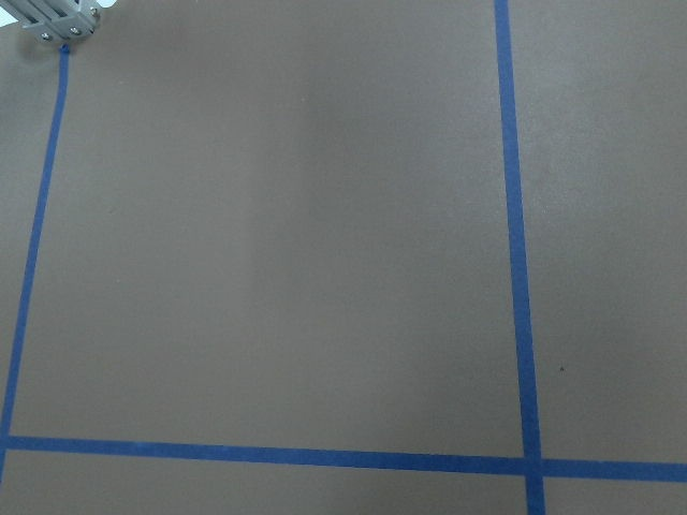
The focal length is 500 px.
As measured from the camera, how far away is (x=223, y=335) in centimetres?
36.6

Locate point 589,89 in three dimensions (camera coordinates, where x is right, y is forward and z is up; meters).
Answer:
(0.172, 0.345, 0.116)

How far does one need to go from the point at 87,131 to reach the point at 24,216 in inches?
3.72

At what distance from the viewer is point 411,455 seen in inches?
12.33

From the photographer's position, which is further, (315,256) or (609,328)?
(315,256)

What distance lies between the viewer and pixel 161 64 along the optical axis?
448mm

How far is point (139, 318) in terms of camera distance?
387 millimetres

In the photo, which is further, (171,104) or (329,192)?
(171,104)

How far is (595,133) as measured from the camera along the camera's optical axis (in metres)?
0.336

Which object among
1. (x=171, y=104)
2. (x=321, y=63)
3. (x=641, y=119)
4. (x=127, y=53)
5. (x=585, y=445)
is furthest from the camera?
(x=127, y=53)

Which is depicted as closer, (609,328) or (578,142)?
(609,328)

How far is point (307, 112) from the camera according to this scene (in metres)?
0.397

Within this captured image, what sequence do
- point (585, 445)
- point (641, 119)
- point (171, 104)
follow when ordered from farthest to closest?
point (171, 104) > point (641, 119) > point (585, 445)

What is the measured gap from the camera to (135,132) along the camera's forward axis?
436 millimetres

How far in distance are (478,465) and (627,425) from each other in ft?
0.294

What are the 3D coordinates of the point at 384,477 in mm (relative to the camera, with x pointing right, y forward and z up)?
(26, 313, -141)

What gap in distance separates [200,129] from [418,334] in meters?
0.250

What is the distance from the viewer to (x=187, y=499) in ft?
1.118

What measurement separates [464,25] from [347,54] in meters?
0.094

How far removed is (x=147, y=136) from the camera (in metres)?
0.431

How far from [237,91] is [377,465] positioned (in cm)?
31.3

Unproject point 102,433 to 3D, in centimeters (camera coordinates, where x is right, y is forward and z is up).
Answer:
(-18.0, 36.9, -13.3)

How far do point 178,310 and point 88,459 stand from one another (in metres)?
0.127
